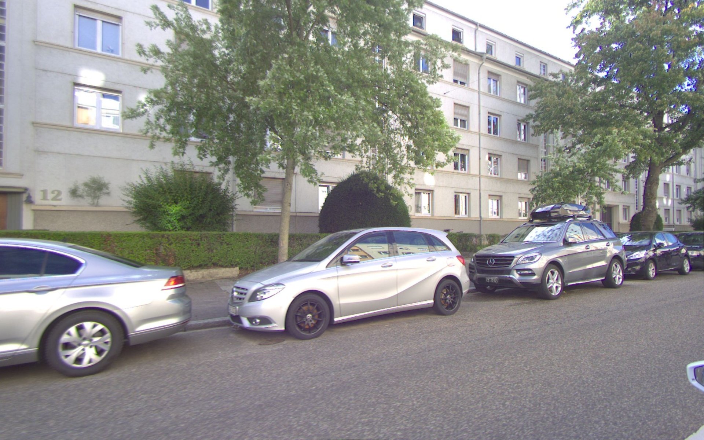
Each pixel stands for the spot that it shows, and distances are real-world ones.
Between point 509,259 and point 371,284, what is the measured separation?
5.29m

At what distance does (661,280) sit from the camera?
33.4 ft

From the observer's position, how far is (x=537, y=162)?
30.8 meters

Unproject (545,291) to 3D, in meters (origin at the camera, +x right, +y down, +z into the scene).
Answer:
(4.05, 1.41, 7.65)

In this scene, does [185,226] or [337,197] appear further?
[337,197]

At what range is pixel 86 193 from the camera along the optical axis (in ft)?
49.0

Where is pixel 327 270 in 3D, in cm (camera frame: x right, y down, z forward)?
(-39, 67, 526)

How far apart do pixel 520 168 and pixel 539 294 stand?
80.4 feet

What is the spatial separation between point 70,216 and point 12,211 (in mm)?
1788

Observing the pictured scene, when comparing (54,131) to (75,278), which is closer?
(75,278)

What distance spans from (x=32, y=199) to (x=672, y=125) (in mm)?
32600

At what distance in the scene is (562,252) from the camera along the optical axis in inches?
325

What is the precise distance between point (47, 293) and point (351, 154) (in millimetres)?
6235

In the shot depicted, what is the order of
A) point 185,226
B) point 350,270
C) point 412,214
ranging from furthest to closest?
point 412,214 > point 185,226 > point 350,270

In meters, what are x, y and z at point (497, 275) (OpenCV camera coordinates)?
(3.17, 1.12, 7.99)

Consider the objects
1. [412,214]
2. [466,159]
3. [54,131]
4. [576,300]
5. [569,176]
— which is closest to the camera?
[576,300]

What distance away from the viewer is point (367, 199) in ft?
46.8

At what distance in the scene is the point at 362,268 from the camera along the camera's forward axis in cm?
557

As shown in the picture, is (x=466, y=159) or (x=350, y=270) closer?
(x=350, y=270)

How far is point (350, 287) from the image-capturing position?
5.50 meters

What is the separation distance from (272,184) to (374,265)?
13870 mm

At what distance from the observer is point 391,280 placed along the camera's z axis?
5765mm

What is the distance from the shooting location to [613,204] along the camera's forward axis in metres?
37.7
